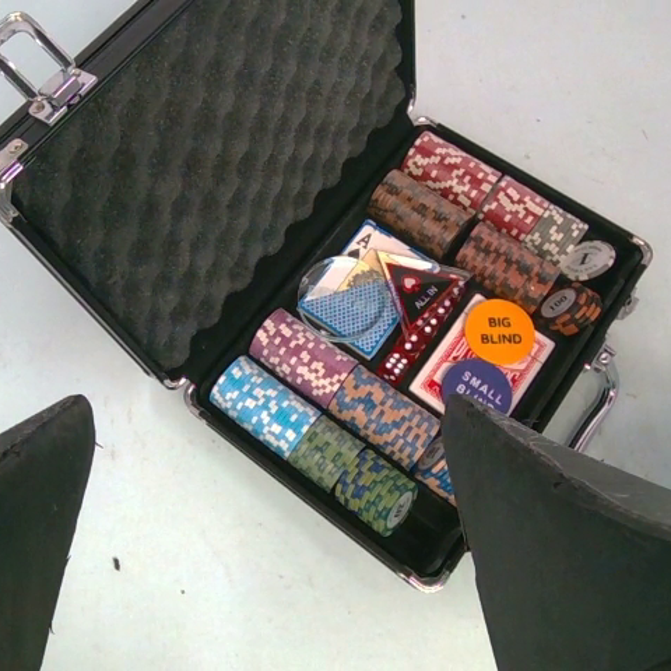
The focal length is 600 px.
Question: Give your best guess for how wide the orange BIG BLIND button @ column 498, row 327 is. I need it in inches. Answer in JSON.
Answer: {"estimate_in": 1.9}

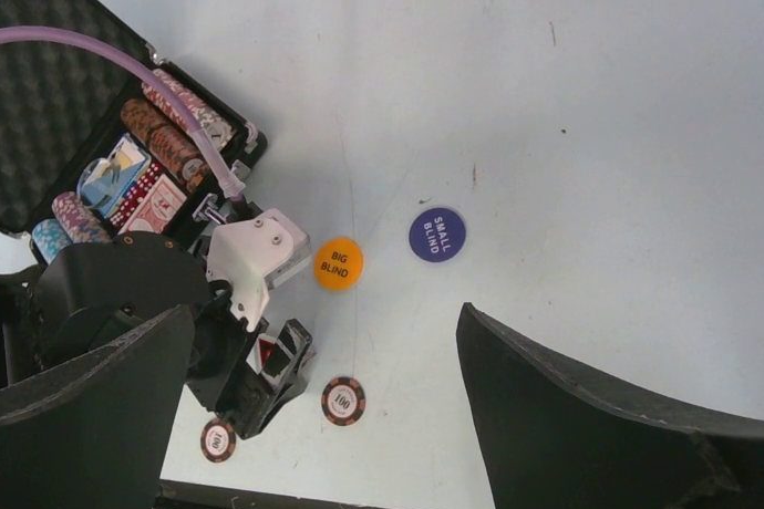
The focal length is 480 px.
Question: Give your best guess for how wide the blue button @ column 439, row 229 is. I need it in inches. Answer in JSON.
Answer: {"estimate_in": 1.8}

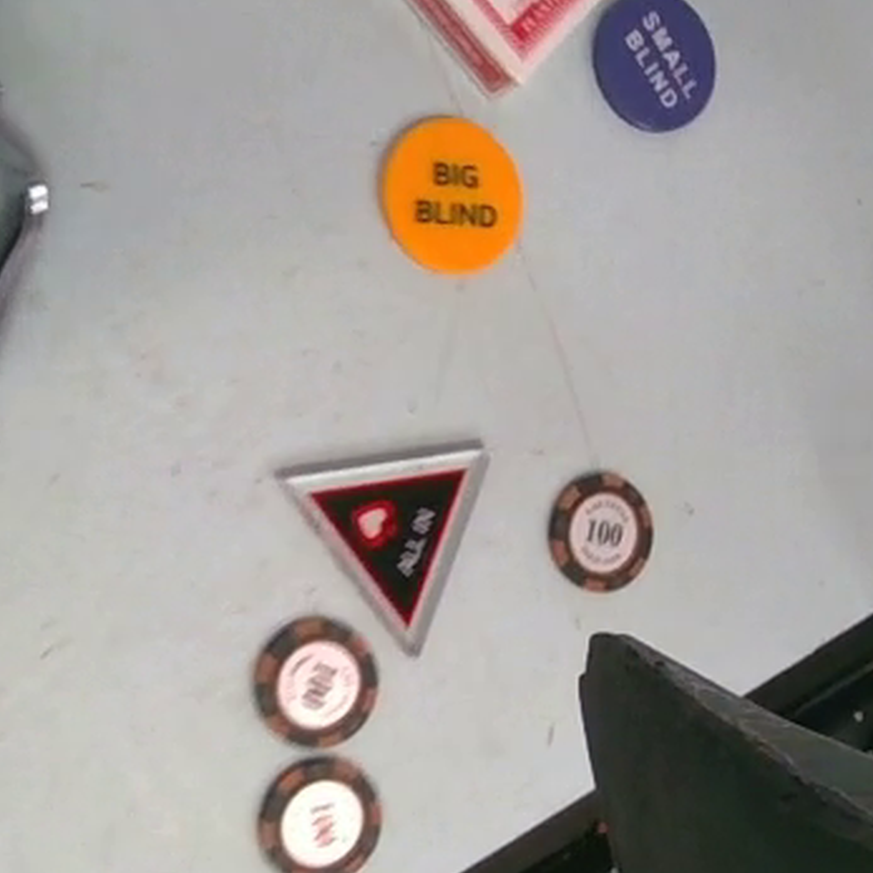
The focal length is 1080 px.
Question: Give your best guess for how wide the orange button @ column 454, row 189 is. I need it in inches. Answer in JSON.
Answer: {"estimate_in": 1.9}

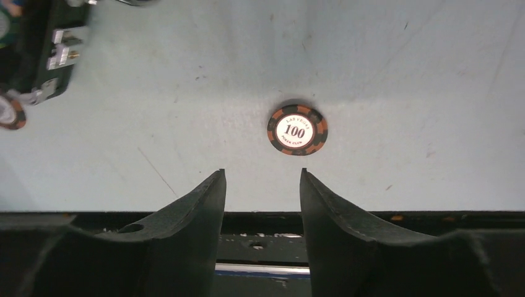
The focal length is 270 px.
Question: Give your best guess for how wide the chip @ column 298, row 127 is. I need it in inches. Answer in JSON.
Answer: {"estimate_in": 1.7}

